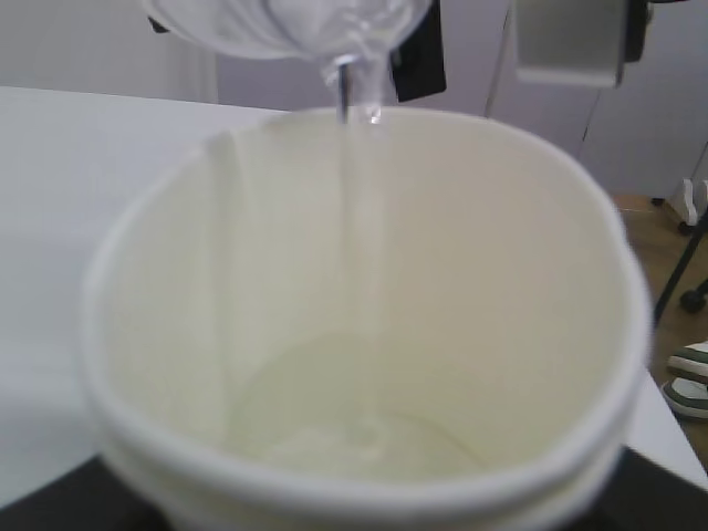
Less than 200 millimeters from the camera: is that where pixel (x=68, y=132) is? no
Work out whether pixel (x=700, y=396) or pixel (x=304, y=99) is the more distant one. I think pixel (x=304, y=99).
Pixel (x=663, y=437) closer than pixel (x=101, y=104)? yes
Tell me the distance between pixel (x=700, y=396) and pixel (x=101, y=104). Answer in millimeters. ~1157 millimeters
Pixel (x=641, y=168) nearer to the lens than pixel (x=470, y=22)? no
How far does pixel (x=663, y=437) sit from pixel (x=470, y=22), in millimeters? Around 1539 millimeters, point to point.
